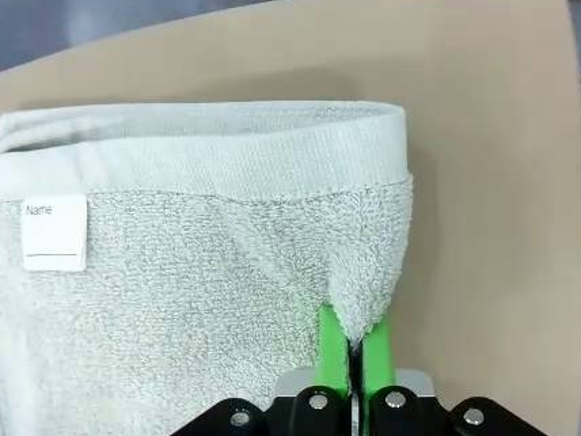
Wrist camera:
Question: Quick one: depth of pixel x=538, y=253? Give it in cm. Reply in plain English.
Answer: From the viewpoint of this photo, pixel x=538, y=253 is 15.6 cm away.

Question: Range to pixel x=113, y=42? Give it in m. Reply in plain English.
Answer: Pixel x=113, y=42 sits 0.172 m from the camera.

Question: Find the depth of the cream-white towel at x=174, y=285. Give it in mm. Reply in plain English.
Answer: The camera is separated from the cream-white towel at x=174, y=285 by 152 mm.

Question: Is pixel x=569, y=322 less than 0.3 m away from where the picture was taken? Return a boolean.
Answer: true

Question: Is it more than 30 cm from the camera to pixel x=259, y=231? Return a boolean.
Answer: false

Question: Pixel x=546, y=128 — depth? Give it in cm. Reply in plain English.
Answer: The range from the camera to pixel x=546, y=128 is 14.9 cm.

